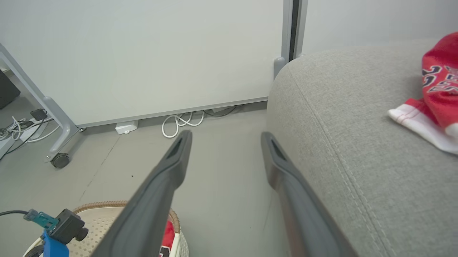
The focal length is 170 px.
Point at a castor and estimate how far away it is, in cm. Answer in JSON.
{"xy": [59, 161], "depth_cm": 69.5}
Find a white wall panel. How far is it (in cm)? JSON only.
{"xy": [142, 53], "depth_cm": 60.0}
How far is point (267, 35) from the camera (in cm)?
57.9
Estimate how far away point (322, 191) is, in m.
0.181
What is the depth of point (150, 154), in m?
0.693
